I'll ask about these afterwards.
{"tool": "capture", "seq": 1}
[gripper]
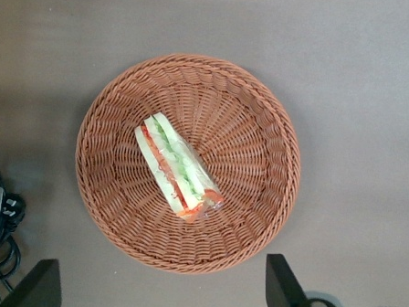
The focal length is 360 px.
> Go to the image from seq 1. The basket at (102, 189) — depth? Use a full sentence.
The basket at (102, 189) lies at roughly 50.1 cm from the camera.
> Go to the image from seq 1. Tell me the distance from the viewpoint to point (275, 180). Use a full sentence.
Point (275, 180) has a depth from the camera of 48.1 cm.
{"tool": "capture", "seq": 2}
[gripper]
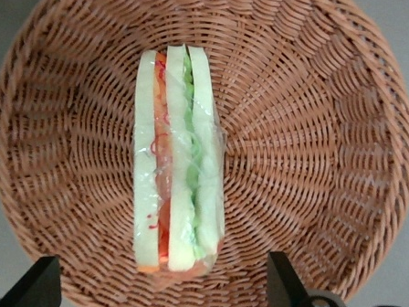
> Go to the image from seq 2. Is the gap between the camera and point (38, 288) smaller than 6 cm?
No.
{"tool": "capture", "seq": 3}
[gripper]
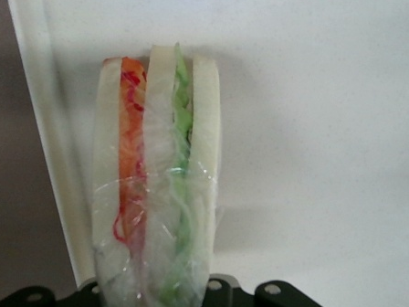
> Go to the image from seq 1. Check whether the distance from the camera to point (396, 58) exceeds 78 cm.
No.
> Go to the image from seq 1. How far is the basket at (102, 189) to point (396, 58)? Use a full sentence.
The straight-line distance between the basket at (102, 189) and point (396, 58) is 44.0 cm.
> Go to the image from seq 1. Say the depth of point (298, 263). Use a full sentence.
Relative to the camera, point (298, 263) sits at a depth of 53.5 cm.
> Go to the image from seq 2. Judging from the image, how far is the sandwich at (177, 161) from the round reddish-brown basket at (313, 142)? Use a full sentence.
The sandwich at (177, 161) and the round reddish-brown basket at (313, 142) sit about 12.3 cm from each other.
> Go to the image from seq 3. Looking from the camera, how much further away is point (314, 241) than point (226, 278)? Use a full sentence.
The depth gap between point (226, 278) and the farther point (314, 241) is 8.3 cm.
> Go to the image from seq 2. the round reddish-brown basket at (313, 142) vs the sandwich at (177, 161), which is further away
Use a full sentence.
Depth comparison of the round reddish-brown basket at (313, 142) and the sandwich at (177, 161): the farther is the round reddish-brown basket.
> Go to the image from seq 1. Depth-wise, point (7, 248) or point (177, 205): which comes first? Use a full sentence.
When point (7, 248) and point (177, 205) are compared by distance to the camera, the closer is point (177, 205).
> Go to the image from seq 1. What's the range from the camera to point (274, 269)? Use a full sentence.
Measured from the camera, point (274, 269) is 13.4 cm away.
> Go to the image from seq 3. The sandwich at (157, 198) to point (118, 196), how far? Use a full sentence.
From the sandwich at (157, 198) to point (118, 196) it is 1.4 cm.
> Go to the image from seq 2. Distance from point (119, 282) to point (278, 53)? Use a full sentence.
Measured point to point, point (278, 53) and point (119, 282) are 22.1 cm apart.
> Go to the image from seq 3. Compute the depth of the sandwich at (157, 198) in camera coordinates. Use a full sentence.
The camera's distance to the sandwich at (157, 198) comes out to 12.4 cm.
